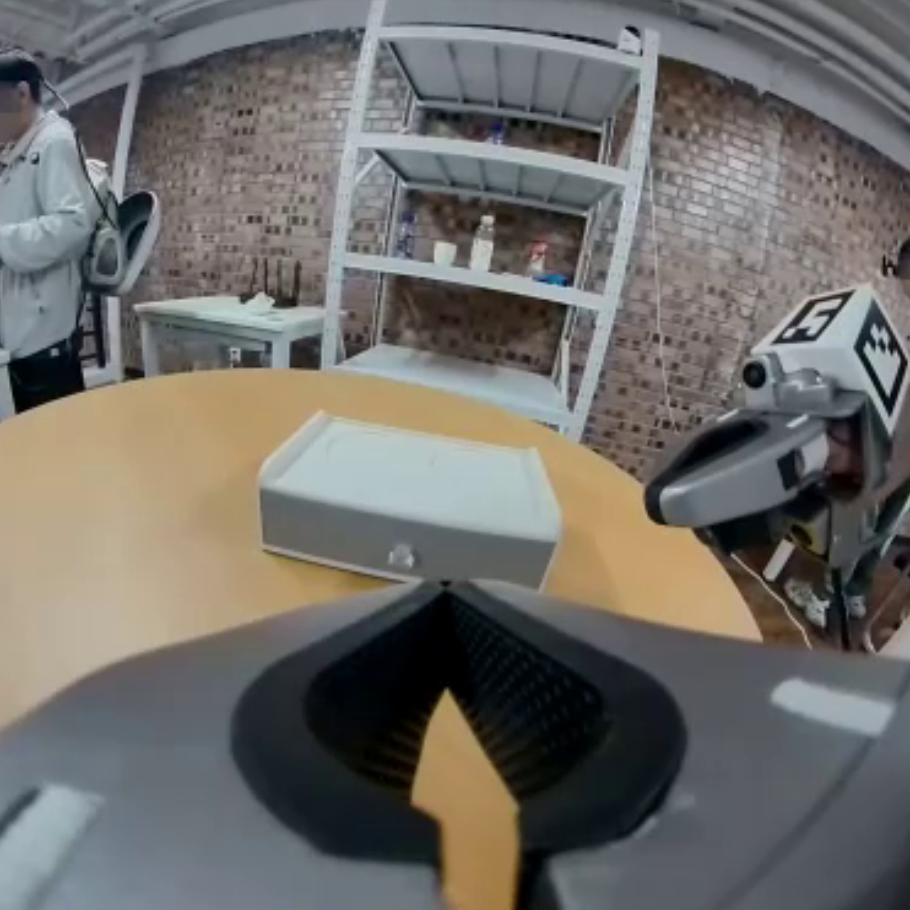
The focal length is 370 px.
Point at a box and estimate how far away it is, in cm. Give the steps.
Location: (356, 496)
Opposite edges: (261, 479), (561, 531)
Span in pixels = √((561 − 261)² + (531 − 479)²) = 304 px
Actual span ≈ 23.7 cm
Distance from the camera = focal length × actual span / span in pixels = 370 × 23.7 / 304 = 28.8 cm
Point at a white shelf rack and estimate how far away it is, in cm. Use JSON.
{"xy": [504, 74], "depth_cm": 116.9}
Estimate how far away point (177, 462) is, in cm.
37.9
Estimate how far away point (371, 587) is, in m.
0.277
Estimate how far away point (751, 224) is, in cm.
140.2
